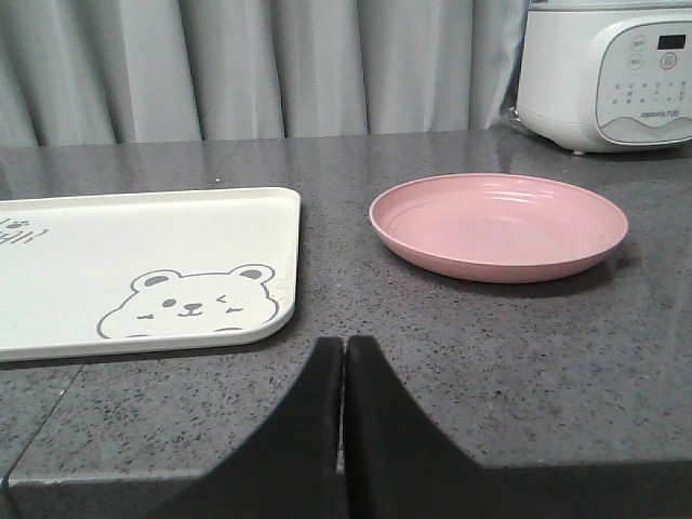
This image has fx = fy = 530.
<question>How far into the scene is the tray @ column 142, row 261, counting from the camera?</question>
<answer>43.1 centimetres</answer>
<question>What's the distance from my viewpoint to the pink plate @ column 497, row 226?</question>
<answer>46.2 centimetres</answer>
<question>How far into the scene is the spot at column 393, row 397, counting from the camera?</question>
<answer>9.0 centimetres</answer>
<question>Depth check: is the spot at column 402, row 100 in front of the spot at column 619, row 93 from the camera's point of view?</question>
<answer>no</answer>
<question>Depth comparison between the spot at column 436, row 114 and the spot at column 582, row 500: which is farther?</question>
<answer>the spot at column 436, row 114</answer>
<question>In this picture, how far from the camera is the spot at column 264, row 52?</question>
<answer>76.8 centimetres</answer>
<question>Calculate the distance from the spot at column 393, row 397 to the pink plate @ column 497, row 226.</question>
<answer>39.5 centimetres</answer>
